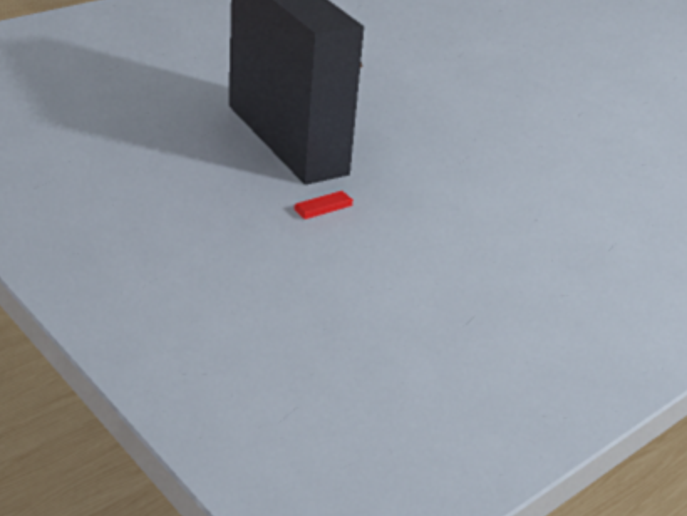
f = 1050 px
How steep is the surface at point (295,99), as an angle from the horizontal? 90°
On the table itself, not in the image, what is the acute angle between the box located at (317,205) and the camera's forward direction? 53°
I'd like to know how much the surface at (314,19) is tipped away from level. 1°
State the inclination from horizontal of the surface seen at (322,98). 90°
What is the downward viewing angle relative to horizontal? 35°
